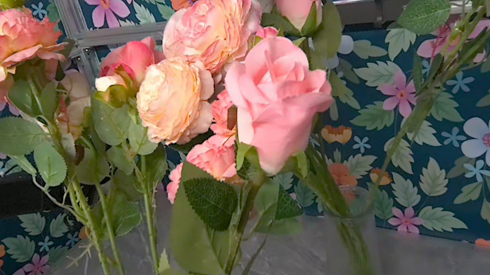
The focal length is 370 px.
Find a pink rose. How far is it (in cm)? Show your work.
Location: (278, 93)
Endpoints: (243, 61), (308, 137)
Apparent span = √((308 - 243)² + (137 - 61)²) = 100 px
Real span ≈ 5.0 cm
Depth = focal length × real span / apparent span = 370 × 5.0 / 100 = 18.5 cm
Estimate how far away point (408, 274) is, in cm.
61.8
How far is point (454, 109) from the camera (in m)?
0.594
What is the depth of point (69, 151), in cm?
32.4
